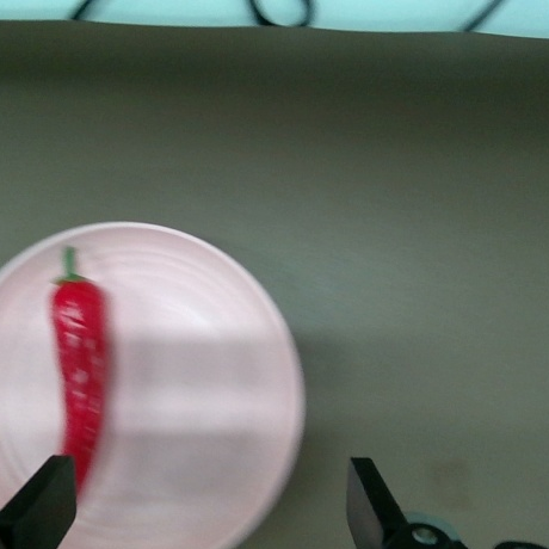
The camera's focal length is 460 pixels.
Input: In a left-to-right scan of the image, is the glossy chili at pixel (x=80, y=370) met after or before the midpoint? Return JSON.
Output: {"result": "before"}
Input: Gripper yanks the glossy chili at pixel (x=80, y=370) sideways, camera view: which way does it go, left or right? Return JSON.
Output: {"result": "right"}
